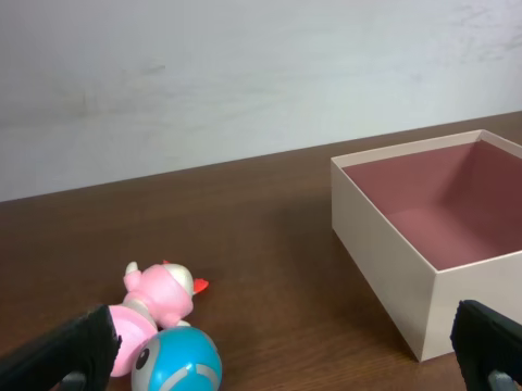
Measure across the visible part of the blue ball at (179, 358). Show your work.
Actual size ≈ 5.3 cm
Edges: (137, 358), (219, 358)
Apparent size = 219 - 137 = 82 px
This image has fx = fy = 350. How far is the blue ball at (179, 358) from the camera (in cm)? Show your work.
Distance = focal length × actual size / apparent size = 350 × 5.3 / 82 = 22.6 cm
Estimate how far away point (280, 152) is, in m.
0.646
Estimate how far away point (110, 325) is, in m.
0.094
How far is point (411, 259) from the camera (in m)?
0.251
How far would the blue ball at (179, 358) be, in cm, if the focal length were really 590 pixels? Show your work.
Distance = focal length × actual size / apparent size = 590 × 5.3 / 82 = 38.1 cm
